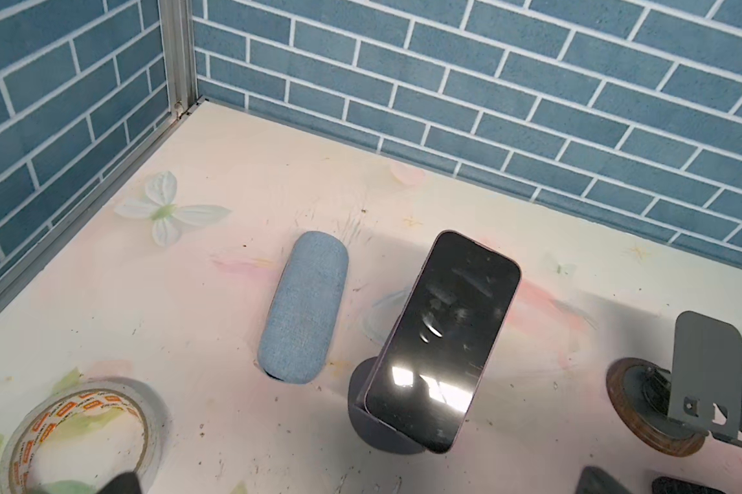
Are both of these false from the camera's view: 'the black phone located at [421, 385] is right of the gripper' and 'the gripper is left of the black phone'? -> no
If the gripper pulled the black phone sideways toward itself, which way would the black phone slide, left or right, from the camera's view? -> left
